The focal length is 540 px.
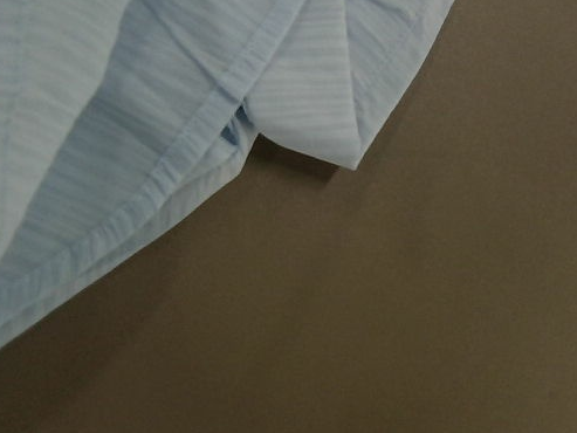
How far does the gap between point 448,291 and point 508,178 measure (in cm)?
5.9

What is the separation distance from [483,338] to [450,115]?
0.10 meters

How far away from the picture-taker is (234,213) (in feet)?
0.63

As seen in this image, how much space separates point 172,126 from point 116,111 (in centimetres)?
1.8

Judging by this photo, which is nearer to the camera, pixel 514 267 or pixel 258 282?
pixel 258 282

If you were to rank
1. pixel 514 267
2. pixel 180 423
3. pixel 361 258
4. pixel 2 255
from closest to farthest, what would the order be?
1. pixel 2 255
2. pixel 180 423
3. pixel 361 258
4. pixel 514 267

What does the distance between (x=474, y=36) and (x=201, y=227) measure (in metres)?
0.14

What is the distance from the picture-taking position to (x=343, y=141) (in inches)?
7.53

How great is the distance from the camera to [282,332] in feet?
0.65

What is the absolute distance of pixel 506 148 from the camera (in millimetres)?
235

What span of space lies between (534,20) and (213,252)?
0.588 feet

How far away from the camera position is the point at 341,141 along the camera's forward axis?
19.1cm

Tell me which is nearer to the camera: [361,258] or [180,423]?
[180,423]

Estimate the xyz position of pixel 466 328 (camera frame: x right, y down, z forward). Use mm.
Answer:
(76, 48, 227)

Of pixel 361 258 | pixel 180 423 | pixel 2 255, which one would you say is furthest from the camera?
pixel 361 258

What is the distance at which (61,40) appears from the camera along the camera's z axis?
16.6 cm

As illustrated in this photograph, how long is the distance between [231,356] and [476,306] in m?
0.11

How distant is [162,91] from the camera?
17.8 cm

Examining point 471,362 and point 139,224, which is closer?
point 139,224

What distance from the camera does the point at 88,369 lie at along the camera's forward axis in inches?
6.93

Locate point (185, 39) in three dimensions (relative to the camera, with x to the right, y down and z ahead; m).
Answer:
(-0.034, -0.059, 0.181)

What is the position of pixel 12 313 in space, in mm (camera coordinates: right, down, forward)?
(-82, 29, 167)

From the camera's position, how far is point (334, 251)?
0.21 meters
